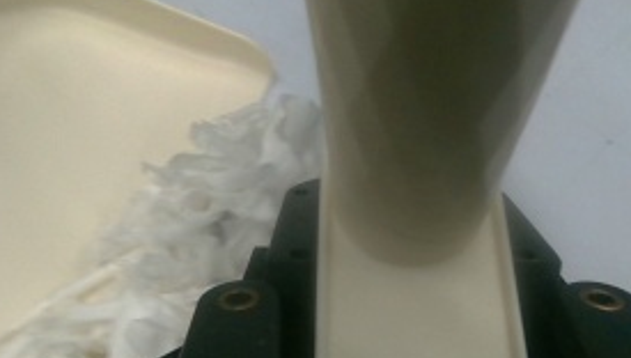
Prompt: depth check: point (476,285) beyond point (244,69)? Return a boolean.
Response: False

Prompt: depth check: point (193,49) beyond point (299,223)? Return a boolean.
Response: True

Prompt: depth check: point (35,21) beyond point (437,212)? Return a boolean.
Response: True

Prompt: Quick one: depth of point (8,246)? [metres]
Response: Maybe 0.157m.

Prompt: How far apart, point to point, are point (244,69) and point (193,49)? [metres]
Response: Best guess: 0.023m.

Prompt: how far away is point (437,212) from point (299,223)
[metres]
Response: Somewhere around 0.029m.

